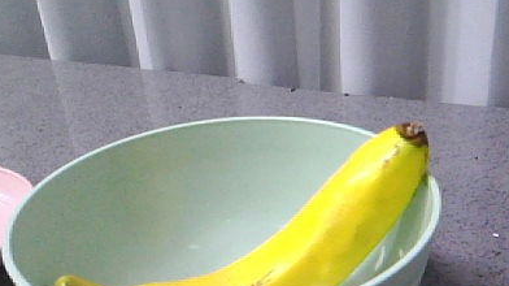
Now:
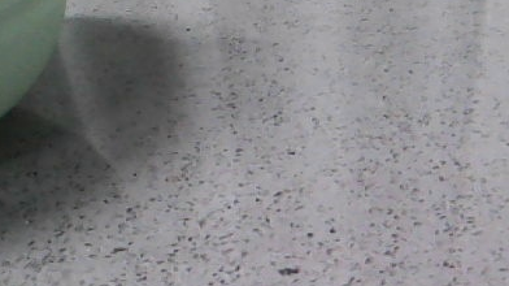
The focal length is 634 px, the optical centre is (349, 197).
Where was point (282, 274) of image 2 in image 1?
out of view
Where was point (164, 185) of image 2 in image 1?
out of view
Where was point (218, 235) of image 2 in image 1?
out of view
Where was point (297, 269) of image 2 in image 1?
out of view
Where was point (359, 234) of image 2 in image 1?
out of view
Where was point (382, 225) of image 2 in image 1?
out of view
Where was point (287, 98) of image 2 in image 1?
out of view
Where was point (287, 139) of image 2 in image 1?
out of view
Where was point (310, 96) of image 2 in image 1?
out of view
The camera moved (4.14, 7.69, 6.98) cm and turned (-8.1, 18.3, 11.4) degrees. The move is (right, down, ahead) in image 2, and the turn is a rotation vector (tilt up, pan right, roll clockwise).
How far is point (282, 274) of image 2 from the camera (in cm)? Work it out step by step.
Match in image 1: out of view, so can't triangulate
Depth ≈ 19.0 cm
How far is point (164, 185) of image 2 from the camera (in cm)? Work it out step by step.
Match in image 1: out of view, so can't triangulate
Depth ≈ 22.7 cm
